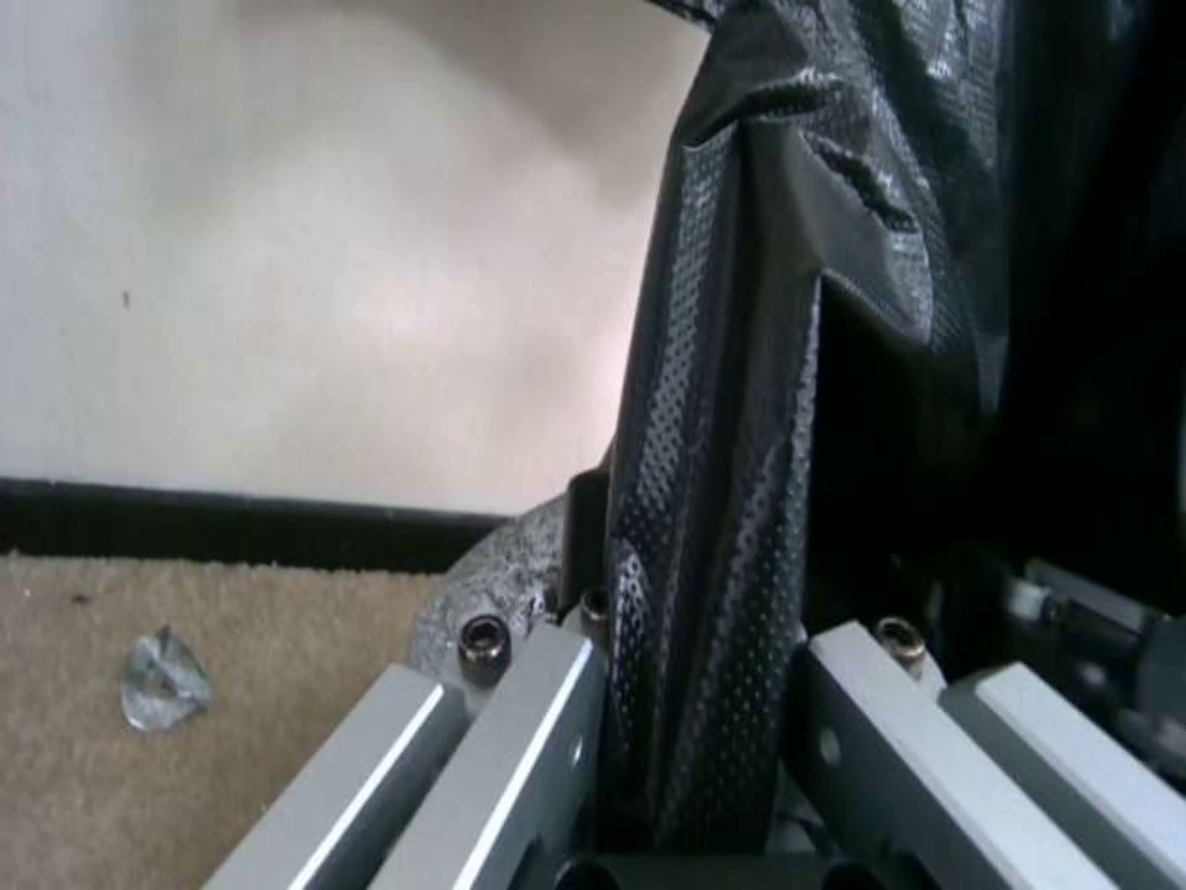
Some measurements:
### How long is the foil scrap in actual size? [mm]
It measures roughly 61 mm.

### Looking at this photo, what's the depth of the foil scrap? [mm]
About 399 mm.

